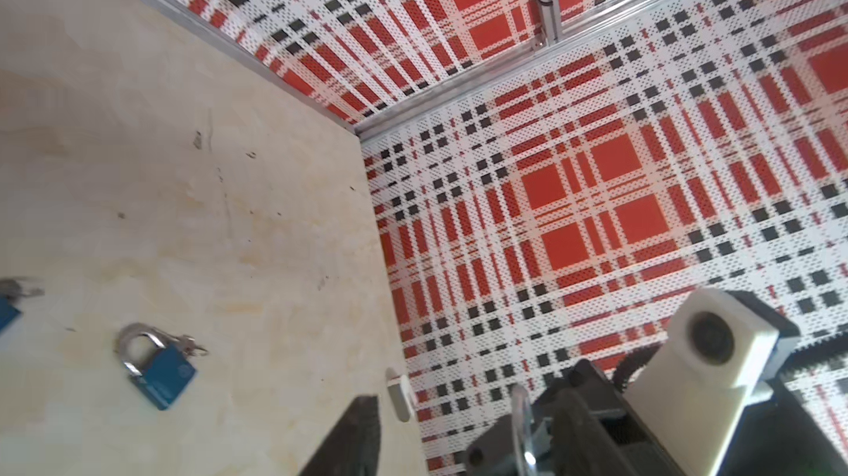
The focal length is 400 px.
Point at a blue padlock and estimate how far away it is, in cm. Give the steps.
Position in the image: (162, 377)
Edge pixels: (123, 328), (187, 383)
Apparent size = sqrt((187 - 123)^2 + (383 - 328)^2) = 84 px
Actual size: about 6.6 cm
Depth = focal length * actual size / apparent size = 400 * 6.6 / 84 = 31.4 cm
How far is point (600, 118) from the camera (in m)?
0.756
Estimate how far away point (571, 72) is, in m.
0.792
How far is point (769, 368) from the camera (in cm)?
17.6
